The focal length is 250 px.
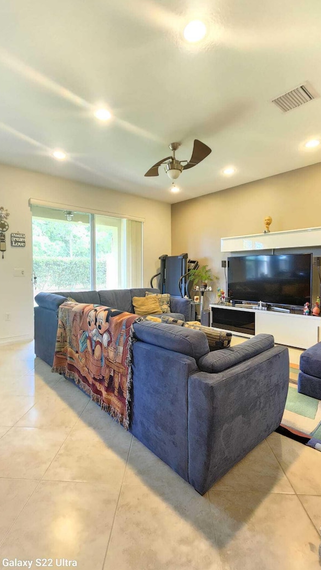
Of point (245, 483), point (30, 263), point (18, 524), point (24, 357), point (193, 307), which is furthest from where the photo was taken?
point (193, 307)

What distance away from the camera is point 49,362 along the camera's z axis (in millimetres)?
2838

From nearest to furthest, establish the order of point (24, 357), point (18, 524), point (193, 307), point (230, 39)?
1. point (18, 524)
2. point (230, 39)
3. point (24, 357)
4. point (193, 307)

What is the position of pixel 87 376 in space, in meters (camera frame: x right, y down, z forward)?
(-0.62, 0.78, 2.10)

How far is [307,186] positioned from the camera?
3.77m

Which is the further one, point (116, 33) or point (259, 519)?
point (116, 33)

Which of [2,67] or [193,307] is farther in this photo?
[193,307]

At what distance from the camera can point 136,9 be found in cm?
144

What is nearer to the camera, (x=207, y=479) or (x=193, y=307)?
(x=207, y=479)

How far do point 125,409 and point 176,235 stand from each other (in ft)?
15.4

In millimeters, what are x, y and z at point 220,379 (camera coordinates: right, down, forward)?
(286, 450, 1201)

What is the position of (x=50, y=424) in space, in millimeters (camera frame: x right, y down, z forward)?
(-810, 1022, 1828)

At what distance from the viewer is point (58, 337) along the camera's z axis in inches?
96.0

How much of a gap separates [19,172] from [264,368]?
4.32 metres

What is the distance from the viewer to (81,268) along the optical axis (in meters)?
4.62

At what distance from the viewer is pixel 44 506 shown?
120 centimetres

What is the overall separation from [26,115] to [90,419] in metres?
2.91

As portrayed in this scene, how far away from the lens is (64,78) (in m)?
1.95

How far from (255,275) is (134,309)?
6.93 feet

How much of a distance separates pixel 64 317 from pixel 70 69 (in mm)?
2087

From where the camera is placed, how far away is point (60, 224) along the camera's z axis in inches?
172

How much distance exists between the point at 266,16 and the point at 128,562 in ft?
9.48

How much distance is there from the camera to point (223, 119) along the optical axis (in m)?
2.54
